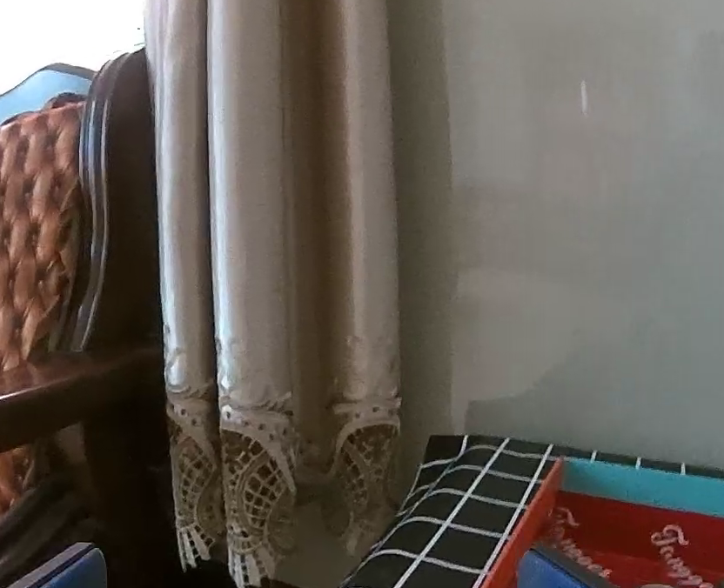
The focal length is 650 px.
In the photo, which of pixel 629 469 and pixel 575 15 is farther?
pixel 575 15

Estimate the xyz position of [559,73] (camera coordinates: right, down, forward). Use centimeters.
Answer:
(17.4, -19.9, 53.6)

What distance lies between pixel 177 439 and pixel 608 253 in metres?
0.403

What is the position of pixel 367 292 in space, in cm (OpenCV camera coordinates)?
(0.5, -0.1, 56.1)

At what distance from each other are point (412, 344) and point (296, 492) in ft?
0.591

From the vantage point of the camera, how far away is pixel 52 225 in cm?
61.1

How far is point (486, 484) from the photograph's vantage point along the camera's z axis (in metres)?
0.446

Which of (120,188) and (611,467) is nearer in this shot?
(611,467)

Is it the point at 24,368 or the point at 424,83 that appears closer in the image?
the point at 24,368

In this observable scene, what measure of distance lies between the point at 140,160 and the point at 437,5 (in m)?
0.325

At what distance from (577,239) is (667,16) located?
220mm

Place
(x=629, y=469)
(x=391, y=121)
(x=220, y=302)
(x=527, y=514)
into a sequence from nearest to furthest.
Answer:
(x=527, y=514) → (x=629, y=469) → (x=220, y=302) → (x=391, y=121)

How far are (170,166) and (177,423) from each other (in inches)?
8.54

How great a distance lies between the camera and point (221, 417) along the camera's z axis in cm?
51.8

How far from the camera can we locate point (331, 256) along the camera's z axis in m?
0.574

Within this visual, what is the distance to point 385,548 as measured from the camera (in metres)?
0.366

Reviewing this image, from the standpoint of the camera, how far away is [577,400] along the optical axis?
550mm

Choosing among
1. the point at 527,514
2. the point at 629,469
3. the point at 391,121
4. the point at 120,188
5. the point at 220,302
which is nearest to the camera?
the point at 527,514

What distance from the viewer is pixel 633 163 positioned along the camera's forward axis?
0.515 metres

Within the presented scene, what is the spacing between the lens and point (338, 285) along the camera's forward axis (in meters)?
0.573

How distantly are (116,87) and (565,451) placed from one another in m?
0.542

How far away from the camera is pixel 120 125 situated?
60.5 centimetres

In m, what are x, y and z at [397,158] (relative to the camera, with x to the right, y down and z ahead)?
(0.034, -0.129, 0.610)
